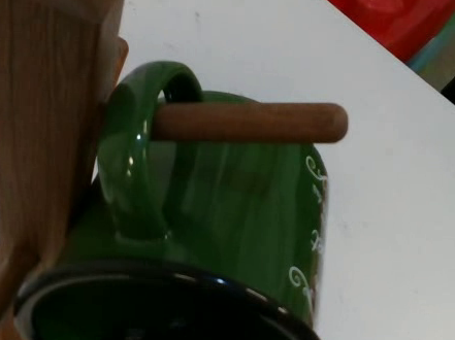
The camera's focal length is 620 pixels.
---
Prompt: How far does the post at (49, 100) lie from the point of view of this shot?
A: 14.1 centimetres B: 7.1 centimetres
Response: A

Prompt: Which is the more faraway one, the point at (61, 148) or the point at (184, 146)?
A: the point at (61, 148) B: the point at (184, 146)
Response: B

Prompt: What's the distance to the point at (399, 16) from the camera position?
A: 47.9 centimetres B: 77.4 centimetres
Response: B

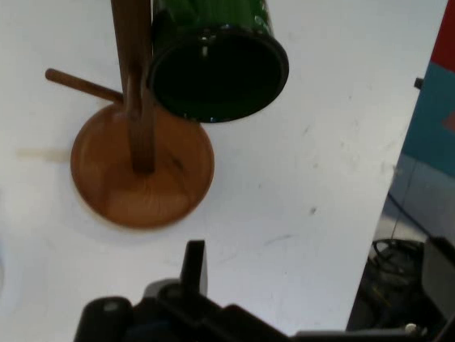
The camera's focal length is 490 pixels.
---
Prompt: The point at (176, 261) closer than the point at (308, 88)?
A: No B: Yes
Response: B

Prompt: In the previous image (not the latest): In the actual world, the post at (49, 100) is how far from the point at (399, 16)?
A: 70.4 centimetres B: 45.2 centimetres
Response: A

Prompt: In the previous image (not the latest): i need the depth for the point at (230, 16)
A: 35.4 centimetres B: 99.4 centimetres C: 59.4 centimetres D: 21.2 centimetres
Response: C

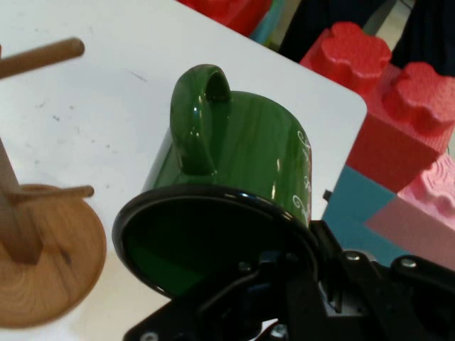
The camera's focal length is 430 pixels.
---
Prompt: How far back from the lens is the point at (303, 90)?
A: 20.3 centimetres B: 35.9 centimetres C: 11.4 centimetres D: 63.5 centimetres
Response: D

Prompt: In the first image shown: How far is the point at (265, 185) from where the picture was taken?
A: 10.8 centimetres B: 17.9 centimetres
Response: B

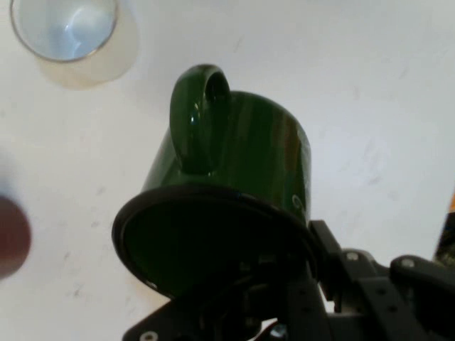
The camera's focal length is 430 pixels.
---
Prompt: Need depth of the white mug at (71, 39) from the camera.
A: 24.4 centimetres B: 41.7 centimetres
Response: B

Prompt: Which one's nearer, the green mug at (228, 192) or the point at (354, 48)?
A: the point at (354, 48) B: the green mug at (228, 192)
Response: B

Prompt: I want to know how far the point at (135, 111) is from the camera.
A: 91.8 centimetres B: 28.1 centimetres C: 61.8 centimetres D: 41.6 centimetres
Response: D

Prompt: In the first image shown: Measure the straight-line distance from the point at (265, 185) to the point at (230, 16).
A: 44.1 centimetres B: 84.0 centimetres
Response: A

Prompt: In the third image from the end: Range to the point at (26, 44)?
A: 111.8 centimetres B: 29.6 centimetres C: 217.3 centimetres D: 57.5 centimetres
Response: D

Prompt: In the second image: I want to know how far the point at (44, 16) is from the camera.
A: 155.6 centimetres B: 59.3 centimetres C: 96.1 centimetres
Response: B

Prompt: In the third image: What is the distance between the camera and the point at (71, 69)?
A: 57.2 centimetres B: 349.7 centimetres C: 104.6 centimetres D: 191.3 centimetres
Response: A

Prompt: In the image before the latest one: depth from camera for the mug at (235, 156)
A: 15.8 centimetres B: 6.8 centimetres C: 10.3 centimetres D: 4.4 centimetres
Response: A

